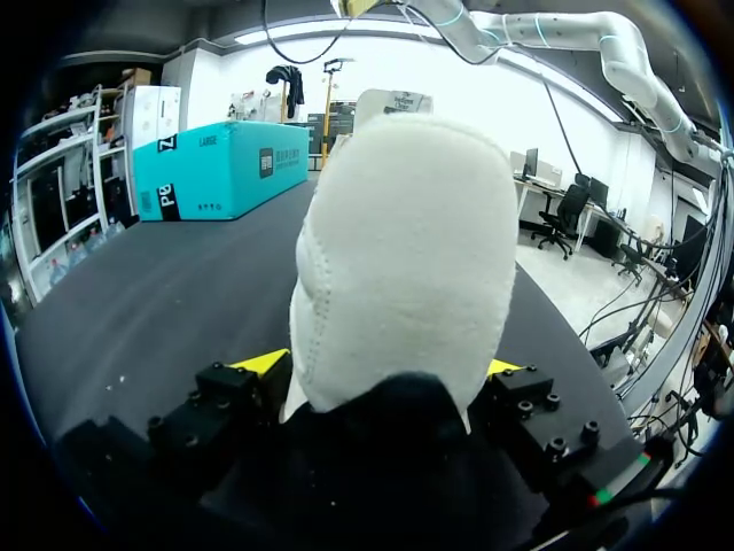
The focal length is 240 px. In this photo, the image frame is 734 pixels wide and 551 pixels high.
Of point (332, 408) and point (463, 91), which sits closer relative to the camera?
point (332, 408)

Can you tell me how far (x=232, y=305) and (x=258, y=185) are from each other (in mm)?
305

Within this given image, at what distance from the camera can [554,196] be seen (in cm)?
247.0

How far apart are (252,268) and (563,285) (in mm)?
2501

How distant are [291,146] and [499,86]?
335.2 centimetres

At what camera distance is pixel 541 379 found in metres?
0.069

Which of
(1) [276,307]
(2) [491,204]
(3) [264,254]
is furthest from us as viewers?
(3) [264,254]

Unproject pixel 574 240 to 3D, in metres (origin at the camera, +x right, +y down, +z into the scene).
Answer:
(3.143, -0.426, 2.854)

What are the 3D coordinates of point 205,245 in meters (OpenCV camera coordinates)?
(-0.212, -0.028, 0.247)

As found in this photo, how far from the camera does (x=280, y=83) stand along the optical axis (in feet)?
7.398

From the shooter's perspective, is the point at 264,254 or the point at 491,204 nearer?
the point at 491,204

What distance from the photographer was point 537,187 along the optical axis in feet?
7.961

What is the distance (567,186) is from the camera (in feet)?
9.244

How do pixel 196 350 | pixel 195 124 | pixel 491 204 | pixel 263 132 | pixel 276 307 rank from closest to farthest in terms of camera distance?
1. pixel 491 204
2. pixel 196 350
3. pixel 276 307
4. pixel 263 132
5. pixel 195 124

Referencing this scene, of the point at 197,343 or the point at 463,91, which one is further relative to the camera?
the point at 463,91

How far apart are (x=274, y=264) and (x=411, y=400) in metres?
0.198

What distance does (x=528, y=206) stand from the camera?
2947 mm

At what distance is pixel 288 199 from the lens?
1.472ft

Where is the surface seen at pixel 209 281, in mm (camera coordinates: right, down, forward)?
(-152, 13, 183)

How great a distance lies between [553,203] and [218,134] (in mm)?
3661

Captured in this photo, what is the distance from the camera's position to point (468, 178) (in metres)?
0.053

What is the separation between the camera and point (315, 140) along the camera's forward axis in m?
2.432

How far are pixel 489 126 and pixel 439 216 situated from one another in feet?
11.447
